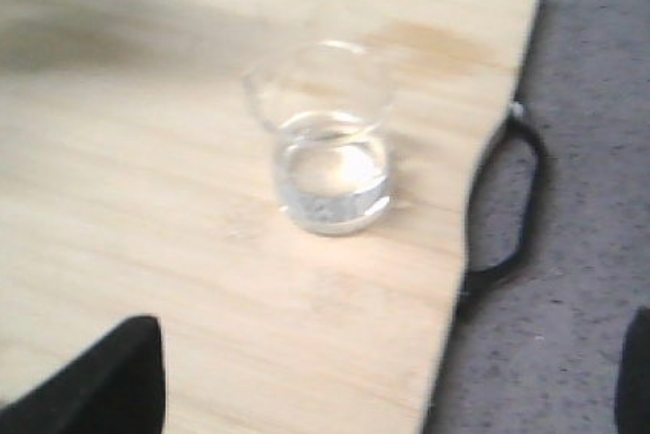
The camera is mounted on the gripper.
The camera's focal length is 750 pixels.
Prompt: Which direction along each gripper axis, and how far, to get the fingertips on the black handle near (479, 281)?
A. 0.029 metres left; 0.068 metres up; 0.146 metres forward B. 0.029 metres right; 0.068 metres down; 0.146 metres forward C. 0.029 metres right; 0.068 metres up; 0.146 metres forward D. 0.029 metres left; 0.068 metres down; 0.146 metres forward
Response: B

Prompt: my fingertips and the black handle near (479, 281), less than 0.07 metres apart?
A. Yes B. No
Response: B

